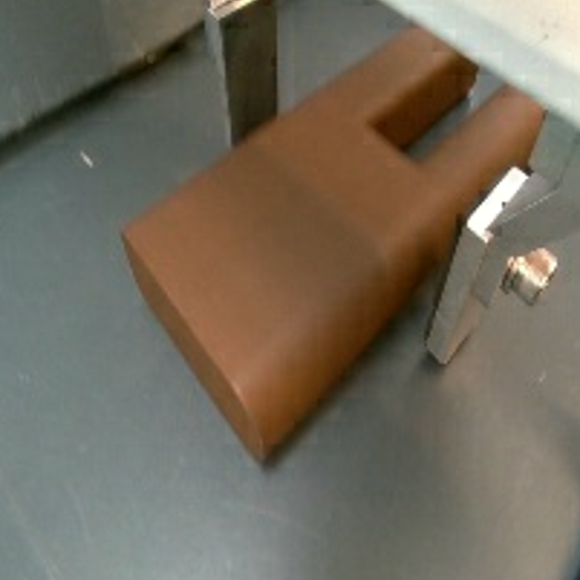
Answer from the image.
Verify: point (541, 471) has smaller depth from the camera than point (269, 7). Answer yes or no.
yes
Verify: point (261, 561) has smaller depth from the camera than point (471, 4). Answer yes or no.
no
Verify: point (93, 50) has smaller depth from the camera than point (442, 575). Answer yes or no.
no
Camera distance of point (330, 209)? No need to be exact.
13 centimeters
